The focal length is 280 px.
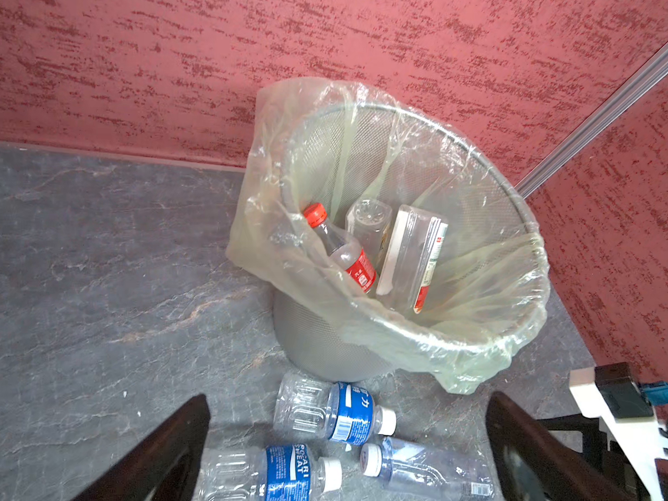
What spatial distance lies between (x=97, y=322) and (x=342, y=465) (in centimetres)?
36.8

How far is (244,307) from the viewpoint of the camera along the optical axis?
446mm

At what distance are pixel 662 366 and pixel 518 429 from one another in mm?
792

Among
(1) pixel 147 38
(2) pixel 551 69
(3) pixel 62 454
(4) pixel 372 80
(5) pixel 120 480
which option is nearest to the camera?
(5) pixel 120 480

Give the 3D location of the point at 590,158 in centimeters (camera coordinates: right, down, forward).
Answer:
(63.6, -21.3, 66.3)

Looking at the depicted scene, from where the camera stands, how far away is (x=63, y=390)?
1.122 feet

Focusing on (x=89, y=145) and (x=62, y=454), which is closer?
(x=62, y=454)

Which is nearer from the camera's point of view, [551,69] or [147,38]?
[147,38]

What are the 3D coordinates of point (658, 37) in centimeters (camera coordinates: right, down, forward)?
(61.7, -37.8, 50.1)

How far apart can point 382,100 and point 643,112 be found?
0.67 metres

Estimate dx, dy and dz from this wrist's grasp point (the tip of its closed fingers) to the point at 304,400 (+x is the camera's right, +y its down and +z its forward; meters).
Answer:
(-0.039, 0.127, 0.265)

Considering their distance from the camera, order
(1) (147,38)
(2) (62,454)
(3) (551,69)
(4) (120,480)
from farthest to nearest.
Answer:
(3) (551,69), (1) (147,38), (2) (62,454), (4) (120,480)

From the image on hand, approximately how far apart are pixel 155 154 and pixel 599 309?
1.03 m

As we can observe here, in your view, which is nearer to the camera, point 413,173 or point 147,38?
point 413,173

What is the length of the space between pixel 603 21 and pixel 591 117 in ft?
0.79

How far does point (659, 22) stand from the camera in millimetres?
479

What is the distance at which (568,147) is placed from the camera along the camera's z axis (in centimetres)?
69.0

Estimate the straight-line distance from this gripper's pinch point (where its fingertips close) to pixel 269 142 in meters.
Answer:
0.18

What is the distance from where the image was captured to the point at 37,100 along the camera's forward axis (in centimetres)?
45.1

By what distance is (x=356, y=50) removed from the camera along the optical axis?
0.44m

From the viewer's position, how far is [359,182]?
0.39 meters

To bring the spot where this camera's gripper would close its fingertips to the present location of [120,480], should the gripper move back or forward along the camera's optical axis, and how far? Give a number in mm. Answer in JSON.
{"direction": "back", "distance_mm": 30}

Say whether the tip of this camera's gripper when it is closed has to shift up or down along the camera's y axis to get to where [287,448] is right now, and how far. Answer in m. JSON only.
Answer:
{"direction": "down", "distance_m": 0.163}

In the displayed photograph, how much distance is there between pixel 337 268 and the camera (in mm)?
183

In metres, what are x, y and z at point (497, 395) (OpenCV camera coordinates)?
(0.052, 0.043, 0.088)

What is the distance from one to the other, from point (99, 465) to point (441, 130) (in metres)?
0.52

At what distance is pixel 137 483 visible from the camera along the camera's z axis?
0.07m
